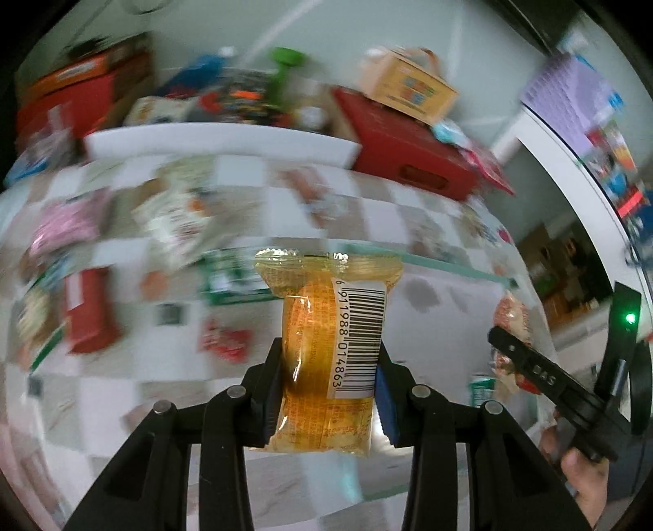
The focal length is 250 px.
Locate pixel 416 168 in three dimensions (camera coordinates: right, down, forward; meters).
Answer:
(0.184, -0.230, 0.449)

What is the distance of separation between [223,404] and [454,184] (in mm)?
607

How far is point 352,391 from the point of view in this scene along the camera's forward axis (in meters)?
0.10

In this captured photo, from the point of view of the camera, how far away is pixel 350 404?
0.327ft

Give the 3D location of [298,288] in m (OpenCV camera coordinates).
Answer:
(-0.011, 0.003, 0.105)

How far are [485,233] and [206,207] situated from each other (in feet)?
1.56

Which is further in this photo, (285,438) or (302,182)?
(302,182)

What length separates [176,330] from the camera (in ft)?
0.57

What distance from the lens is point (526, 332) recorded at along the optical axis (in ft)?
0.58

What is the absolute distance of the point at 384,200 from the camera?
0.34m

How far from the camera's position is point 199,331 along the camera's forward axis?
0.18 metres

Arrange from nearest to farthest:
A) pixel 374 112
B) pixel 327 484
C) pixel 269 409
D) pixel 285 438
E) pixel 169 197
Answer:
pixel 269 409, pixel 285 438, pixel 327 484, pixel 169 197, pixel 374 112

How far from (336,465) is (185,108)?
0.53 metres

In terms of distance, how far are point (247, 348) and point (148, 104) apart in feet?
1.42

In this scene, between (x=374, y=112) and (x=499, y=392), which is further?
(x=374, y=112)

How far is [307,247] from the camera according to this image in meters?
0.26

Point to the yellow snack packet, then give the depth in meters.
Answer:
(326, 352), 0.097 meters

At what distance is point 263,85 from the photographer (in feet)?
1.29
